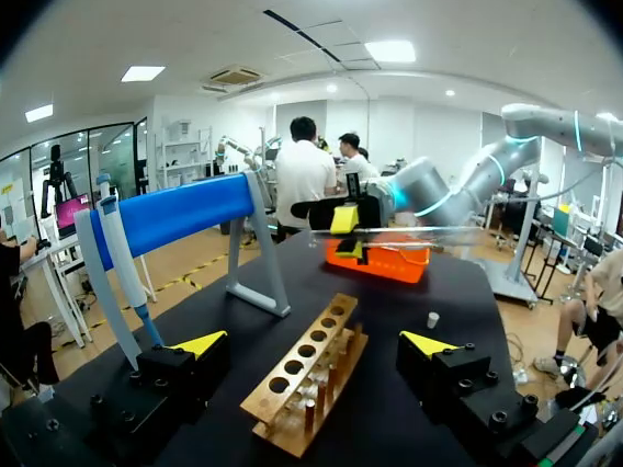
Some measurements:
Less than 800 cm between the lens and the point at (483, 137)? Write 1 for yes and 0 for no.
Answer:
1
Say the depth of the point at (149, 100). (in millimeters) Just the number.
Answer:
3276
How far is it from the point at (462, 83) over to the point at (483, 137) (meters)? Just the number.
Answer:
1.831
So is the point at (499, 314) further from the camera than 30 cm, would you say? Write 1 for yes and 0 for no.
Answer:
1
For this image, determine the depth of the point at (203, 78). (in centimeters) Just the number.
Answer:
313.1
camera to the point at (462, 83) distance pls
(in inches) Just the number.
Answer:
101.5
